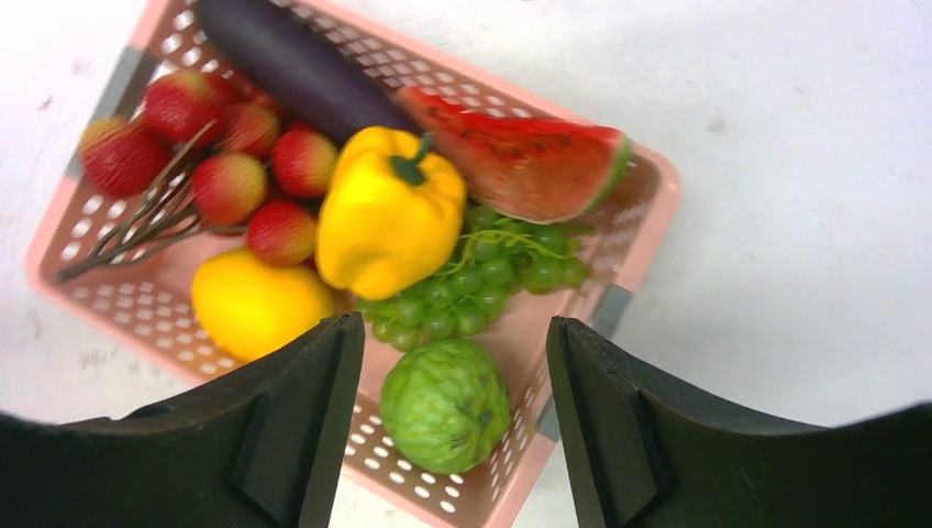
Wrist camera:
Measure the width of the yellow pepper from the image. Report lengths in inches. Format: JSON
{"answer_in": 2.7}
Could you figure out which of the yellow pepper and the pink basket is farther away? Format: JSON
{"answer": "pink basket"}
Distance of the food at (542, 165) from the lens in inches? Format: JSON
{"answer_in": 9.3}
